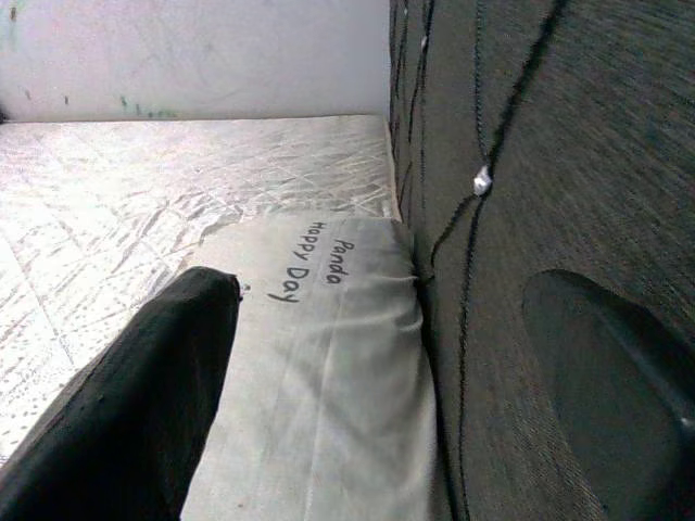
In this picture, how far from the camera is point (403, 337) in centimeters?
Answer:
Roughly 41.9 cm.
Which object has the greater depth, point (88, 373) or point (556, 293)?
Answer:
Point (556, 293).
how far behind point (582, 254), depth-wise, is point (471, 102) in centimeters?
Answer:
Roughly 13.5 cm.
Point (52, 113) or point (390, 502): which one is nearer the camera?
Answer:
Point (390, 502).
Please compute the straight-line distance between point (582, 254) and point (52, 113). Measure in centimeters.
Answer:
Roughly 163.6 cm.
